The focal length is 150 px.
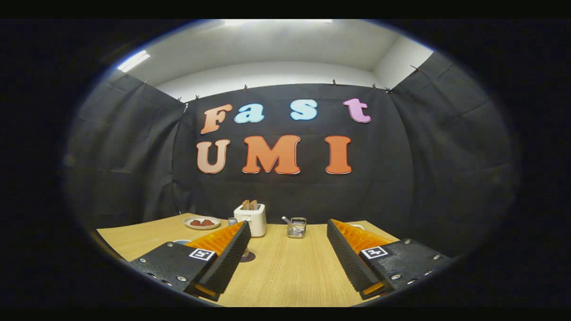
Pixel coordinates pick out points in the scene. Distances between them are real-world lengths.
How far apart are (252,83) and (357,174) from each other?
1.441 meters

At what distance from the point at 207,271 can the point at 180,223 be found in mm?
903

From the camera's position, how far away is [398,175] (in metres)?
0.834

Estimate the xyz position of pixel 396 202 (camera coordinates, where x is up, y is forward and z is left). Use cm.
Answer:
(-31.2, 80.8, -75.1)

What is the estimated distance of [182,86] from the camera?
1.501 metres

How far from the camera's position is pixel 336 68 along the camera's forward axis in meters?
1.593

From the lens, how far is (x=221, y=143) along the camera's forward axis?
1017mm

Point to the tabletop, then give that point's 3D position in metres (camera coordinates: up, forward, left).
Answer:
[285,271], at (-0.380, 0.347, 0.001)

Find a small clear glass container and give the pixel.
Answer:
(296, 227)

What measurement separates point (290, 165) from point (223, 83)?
4.547 ft

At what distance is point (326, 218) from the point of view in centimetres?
86.7

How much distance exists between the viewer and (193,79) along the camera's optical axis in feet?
5.002

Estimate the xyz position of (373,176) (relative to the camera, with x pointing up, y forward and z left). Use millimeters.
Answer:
(-111, 871, -569)

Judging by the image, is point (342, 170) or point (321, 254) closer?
point (321, 254)

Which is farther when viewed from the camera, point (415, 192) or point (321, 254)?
point (415, 192)

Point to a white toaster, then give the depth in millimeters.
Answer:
[253, 220], 583 millimeters

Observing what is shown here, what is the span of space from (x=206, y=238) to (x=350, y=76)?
2.164 metres

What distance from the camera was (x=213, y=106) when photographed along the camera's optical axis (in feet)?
3.558

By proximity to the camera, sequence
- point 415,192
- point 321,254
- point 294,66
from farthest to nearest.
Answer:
point 294,66
point 415,192
point 321,254

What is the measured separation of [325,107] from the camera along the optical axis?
0.979 m

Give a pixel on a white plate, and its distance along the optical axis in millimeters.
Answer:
(201,222), 706 millimeters
